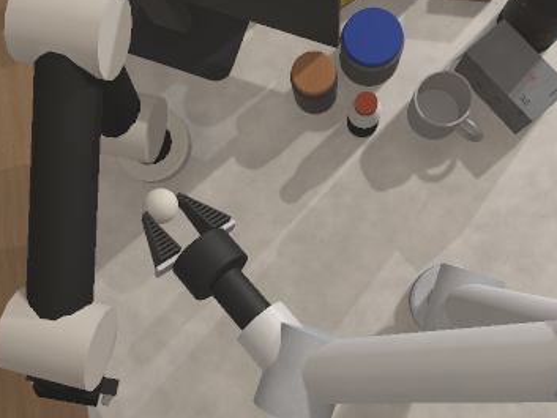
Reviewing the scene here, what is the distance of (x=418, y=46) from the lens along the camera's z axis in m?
1.059

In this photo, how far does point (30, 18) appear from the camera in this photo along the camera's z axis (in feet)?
2.143

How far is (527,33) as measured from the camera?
3.165 ft

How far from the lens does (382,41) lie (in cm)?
95.6

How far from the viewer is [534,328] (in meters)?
0.556

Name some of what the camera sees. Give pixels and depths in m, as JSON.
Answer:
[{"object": "bottle", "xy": [363, 115], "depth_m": 0.928}, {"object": "ball", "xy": [161, 205], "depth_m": 0.779}]

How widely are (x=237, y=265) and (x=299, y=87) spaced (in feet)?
0.953

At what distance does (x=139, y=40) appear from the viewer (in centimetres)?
108.2

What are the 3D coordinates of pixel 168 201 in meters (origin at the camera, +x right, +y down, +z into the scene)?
(-0.122, -0.009, 0.783)

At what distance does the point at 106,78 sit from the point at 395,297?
1.775ft

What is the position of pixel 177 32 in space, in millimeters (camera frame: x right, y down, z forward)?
(-155, -269, 1079)

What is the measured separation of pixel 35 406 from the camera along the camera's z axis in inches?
73.10

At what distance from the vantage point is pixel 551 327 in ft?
1.797
